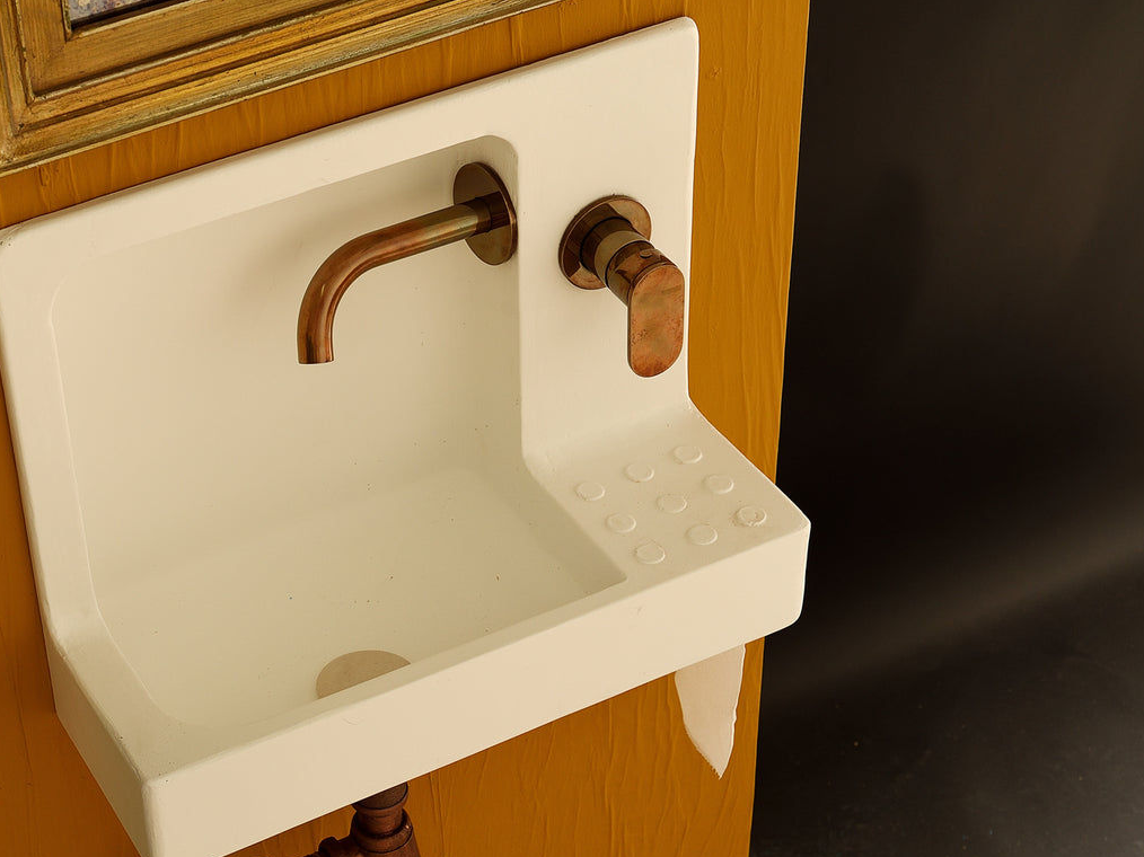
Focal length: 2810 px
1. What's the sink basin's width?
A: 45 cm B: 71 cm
A
